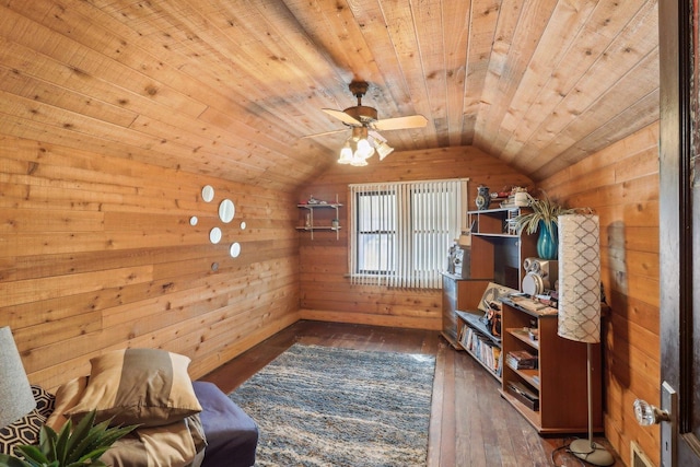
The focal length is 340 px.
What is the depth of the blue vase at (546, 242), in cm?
286.1
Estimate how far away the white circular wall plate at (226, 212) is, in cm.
369.5
